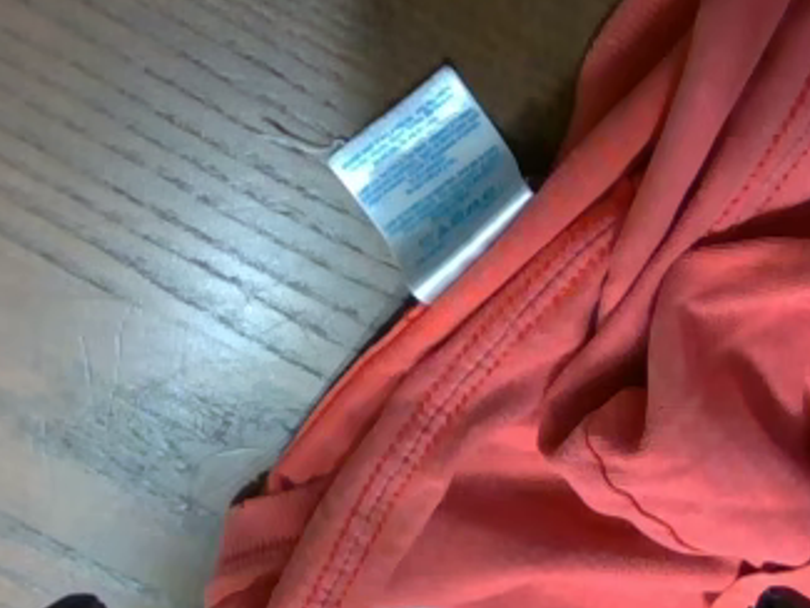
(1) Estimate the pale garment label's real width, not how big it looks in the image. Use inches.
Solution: 1.3 in
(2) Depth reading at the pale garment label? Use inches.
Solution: 6.7 in
